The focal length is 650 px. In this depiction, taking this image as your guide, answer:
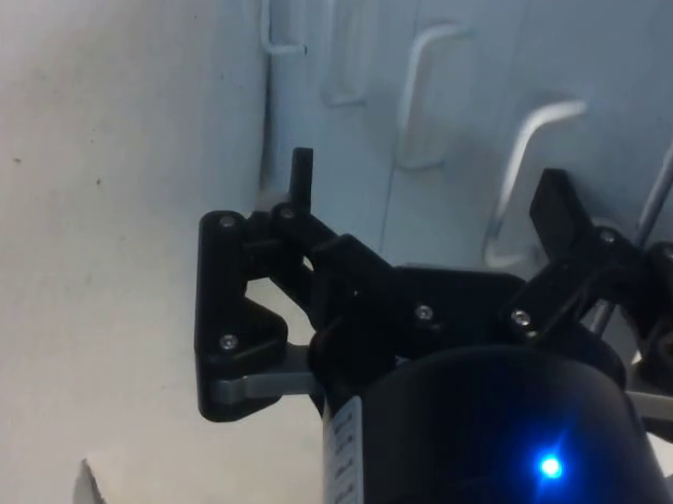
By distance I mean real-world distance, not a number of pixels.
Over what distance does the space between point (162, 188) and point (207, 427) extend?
0.31 meters

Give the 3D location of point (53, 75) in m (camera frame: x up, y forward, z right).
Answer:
(0.111, 0.418, -0.177)

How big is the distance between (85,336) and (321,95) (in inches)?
11.51

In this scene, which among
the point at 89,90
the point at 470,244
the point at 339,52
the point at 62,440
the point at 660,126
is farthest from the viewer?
the point at 62,440

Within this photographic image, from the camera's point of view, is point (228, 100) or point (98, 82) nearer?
point (98, 82)

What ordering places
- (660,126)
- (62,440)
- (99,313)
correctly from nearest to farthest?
(660,126) < (99,313) < (62,440)

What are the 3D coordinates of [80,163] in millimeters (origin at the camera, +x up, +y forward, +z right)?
(61, 459, -177)

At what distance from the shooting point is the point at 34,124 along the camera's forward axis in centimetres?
43.0

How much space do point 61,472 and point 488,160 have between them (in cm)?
53.5

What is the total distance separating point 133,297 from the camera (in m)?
0.55

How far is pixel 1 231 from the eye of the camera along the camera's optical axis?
46.2 centimetres

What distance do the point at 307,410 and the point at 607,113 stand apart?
0.60 meters

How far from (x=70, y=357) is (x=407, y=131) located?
0.38m

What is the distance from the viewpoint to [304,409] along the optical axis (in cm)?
76.1

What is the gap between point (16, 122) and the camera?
0.42 metres

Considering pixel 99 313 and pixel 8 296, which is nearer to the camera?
pixel 8 296

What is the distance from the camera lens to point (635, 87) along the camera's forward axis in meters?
0.21

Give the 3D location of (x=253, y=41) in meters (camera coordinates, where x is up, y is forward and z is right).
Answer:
(0.146, 0.461, -0.058)

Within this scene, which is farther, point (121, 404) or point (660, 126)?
point (121, 404)

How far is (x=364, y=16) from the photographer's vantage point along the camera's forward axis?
350mm

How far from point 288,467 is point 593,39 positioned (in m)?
0.70

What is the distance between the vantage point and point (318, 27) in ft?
1.32

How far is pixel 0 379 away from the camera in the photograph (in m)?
0.53
